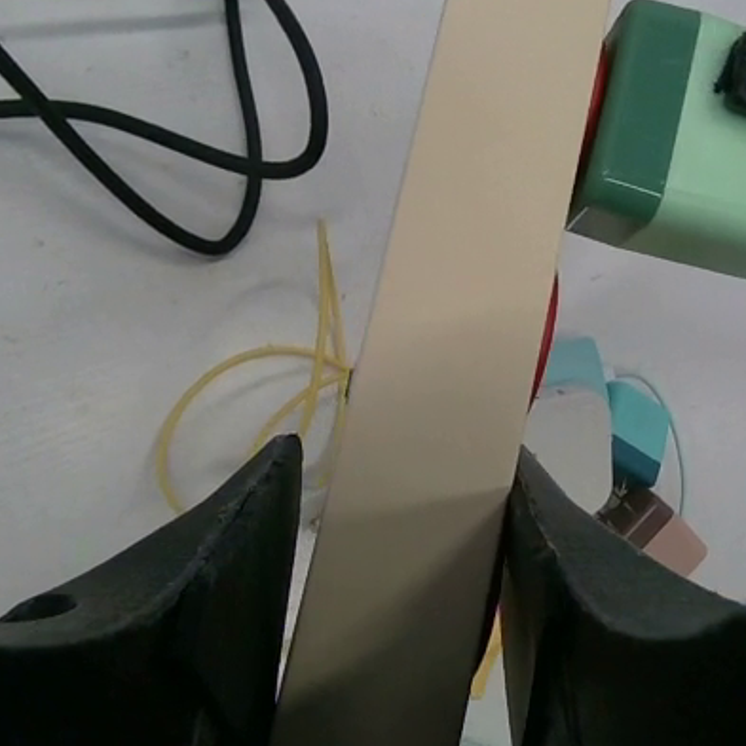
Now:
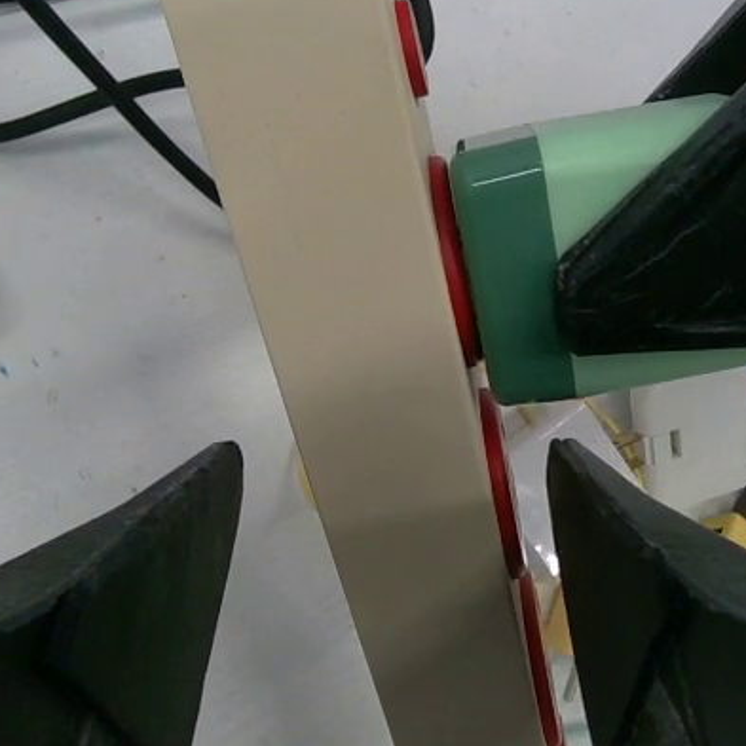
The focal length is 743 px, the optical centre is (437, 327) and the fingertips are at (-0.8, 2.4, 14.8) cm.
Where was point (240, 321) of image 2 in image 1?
[114, 313]
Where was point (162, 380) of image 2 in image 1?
[26, 363]
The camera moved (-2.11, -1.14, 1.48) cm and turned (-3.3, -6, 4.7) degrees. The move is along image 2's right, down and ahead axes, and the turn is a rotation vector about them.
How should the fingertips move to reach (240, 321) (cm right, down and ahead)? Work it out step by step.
Match in image 1: (114, 313)
Lens distortion: small
Without the rotation = (114, 313) rotated by (3.3, 6, -4.7) degrees = (200, 294)
Shift in x = 200 - 240 = -40 px
Pixels from centre = 200 - 437 = -237 px
Depth = (focal length * move right - pixels from centre * move ahead) / shift = (743 * (-2.11) - (-237) * 1.48) / (-40) = (-1567.73 - (-350.76)) / (-40) = -1216.97 / (-40) = 30.4 cm
Right of the camera = (x - centre x) * depth / focal length = (240 - 437) * 30.4 / 743 = -8.1 cm
Down from the camera = (y - centre y) * depth / focal length = (321 - 327) * 30.4 / 743 = -0.2 cm
Offset = (right, down, depth) - fingertips = (-8.1, -0.2, 30.4) - (-0.8, 2.4, 14.8) = (-7.3, -2.6, 15.6) cm
Would closing now pinch that exact spot? no
